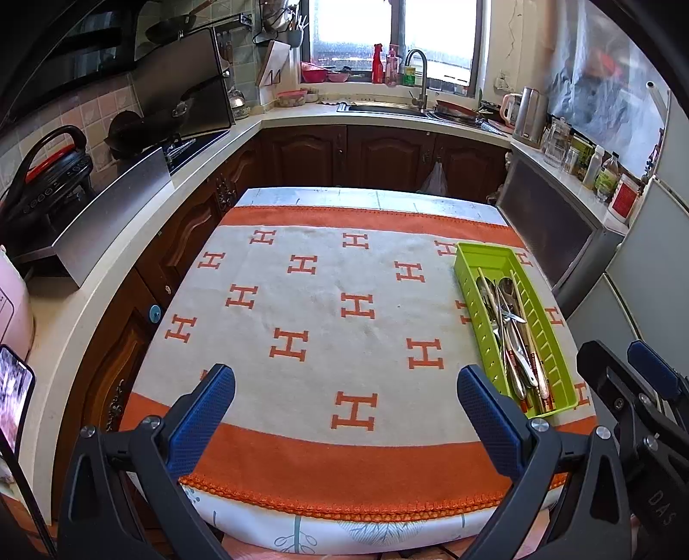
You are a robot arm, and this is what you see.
Q1. Is the camera more than 170 mm away from the spot at (262,461)?
A1. yes

Q2. How far does the spot at (262,461) sit from the spot at (203,333)? A rough figure will do.
A2. around 198 mm

Q3. Is the distance from the camera to the spot at (203,333) smaller than the distance from the camera to the spot at (283,463)?
A3. no

Q4. Measure the spot at (518,428) to the spot at (283,463), straight line. A rough figure will do.
A4. around 248 mm

Q5. What's the 3D distance the spot at (252,402) to the spot at (377,317)? A rough figure will do.
A5. around 199 mm

Q6. Camera distance of the spot at (377,317)? A rough figure will do.
A6. around 363 mm

Q7. Does the camera see the spot at (518,428) at a greater distance than the spot at (553,409)?
A7. no

Q8. Depth to the spot at (252,402), please. A rough figure will do.
A8. around 278 mm

